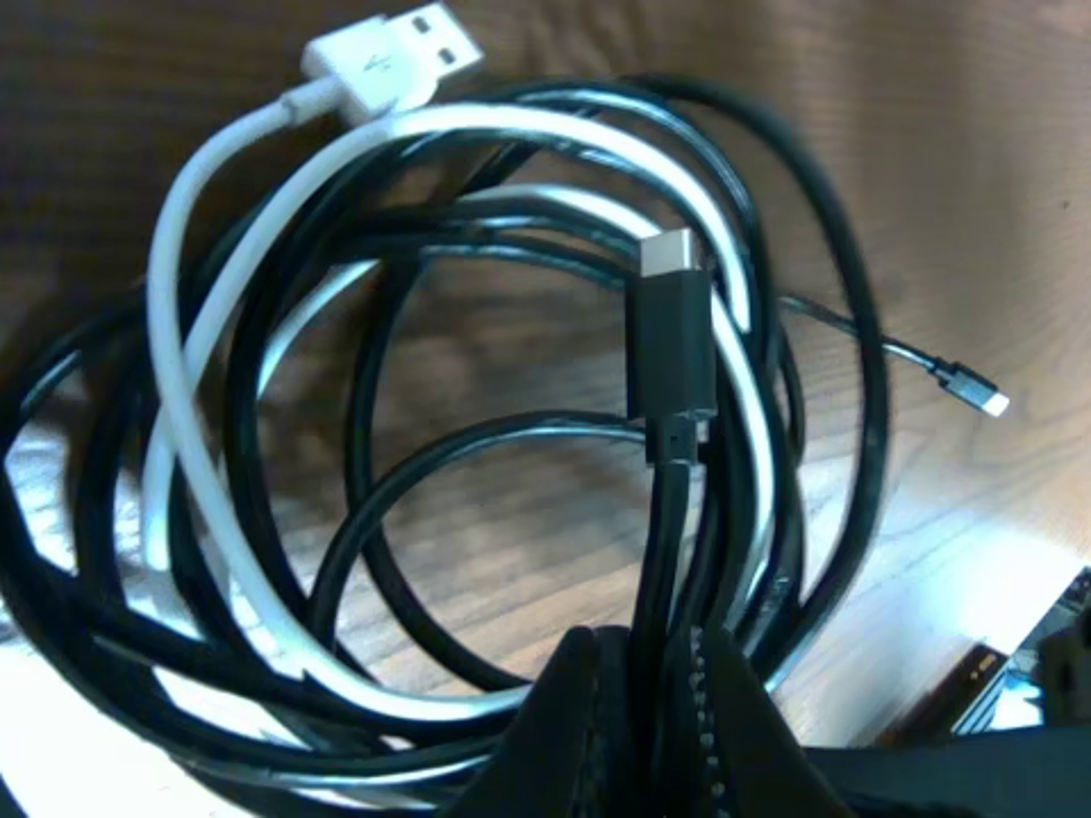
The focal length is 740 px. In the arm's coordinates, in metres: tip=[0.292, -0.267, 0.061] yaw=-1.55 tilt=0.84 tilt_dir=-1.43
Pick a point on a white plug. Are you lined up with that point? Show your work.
White plug: at (389, 57)
Spot straight below the gripper: (360, 491)
Gap right in the image ≈ 0.010 m
Gap up in the image ≈ 0.076 m
Image right, in the arm's axes = (cos(yaw), sin(yaw)) = (cos(-1.55), sin(-1.55)) = (0.021, -1.000)
Image up, in the arm's axes = (-sin(yaw), cos(yaw)) = (1.000, 0.021)
Move = gap right × image right + gap up × image up = 0.010 × (0.021, -1.000) + 0.076 × (1.000, 0.021) = (0.076, -0.008) m
New position = tip + move = (0.292, -0.267) + (0.076, -0.008) = (0.368, -0.275) m
Distance to move = √(0.076² + (-0.008)²) = 0.076 m
Lined up (within 0.02 m)? 0.076 ≥ 0.02, so no
